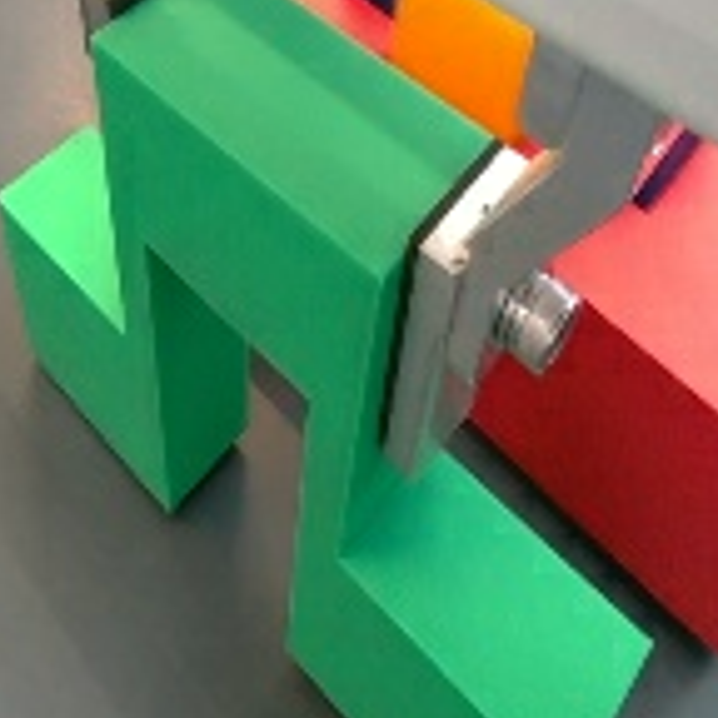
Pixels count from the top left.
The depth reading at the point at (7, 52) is 28.3 centimeters.
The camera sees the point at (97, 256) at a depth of 18.4 centimeters.
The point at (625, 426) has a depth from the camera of 19.2 centimeters.
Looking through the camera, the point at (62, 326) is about 19.7 centimeters away.
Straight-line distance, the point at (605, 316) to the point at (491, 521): 4.8 centimeters.
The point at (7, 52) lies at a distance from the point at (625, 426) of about 23.5 centimeters.
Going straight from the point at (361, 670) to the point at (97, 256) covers 9.6 centimeters.
